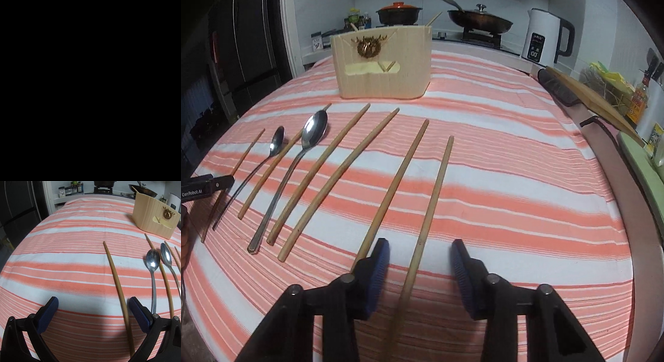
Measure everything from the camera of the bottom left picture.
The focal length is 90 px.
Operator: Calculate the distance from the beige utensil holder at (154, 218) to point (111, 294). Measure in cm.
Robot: 25.9 centimeters
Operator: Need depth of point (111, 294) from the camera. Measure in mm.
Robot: 114 millimeters
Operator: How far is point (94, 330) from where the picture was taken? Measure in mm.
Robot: 88 millimeters
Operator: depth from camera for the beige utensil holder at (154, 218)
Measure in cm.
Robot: 17.1 centimeters
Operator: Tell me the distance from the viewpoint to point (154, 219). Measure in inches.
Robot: 6.8 inches
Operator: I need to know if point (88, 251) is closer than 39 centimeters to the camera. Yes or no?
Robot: yes
